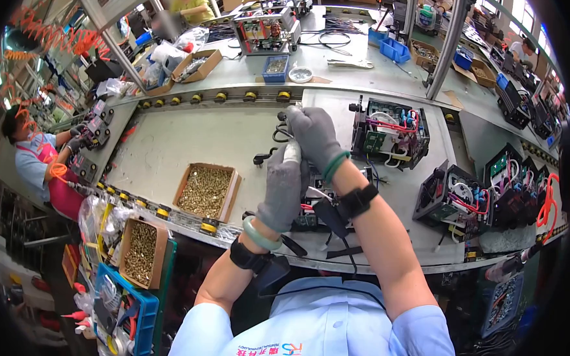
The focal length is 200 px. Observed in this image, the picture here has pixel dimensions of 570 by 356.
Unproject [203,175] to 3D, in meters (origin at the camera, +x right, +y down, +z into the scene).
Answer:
(-0.298, -0.007, 0.681)

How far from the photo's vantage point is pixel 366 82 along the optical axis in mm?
685

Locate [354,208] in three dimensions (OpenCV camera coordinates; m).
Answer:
(0.100, 0.044, 0.269)

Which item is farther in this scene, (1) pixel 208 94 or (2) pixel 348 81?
(1) pixel 208 94

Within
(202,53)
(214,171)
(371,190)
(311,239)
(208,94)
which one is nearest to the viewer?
(371,190)

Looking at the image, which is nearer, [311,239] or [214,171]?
[311,239]

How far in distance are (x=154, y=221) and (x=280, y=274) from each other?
20.29 inches

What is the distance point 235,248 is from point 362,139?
394 mm

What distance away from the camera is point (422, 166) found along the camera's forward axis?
1.663ft

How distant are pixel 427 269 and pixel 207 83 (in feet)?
3.74

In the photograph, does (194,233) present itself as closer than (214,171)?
Yes

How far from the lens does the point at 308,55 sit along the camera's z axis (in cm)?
82.5

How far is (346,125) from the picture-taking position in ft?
2.03

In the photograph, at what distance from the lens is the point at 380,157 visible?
524 mm

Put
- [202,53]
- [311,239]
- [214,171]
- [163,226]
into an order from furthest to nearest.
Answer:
[202,53]
[214,171]
[163,226]
[311,239]

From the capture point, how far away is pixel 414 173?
20.05 inches

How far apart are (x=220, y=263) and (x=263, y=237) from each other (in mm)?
91

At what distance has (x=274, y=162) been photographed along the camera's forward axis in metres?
0.29

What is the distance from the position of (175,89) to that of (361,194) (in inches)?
41.16

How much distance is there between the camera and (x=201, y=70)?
80.9 cm

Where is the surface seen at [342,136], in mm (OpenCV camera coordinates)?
(187, -133, 618)

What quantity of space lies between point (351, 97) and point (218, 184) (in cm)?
58.1

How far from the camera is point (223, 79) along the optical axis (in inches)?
32.41
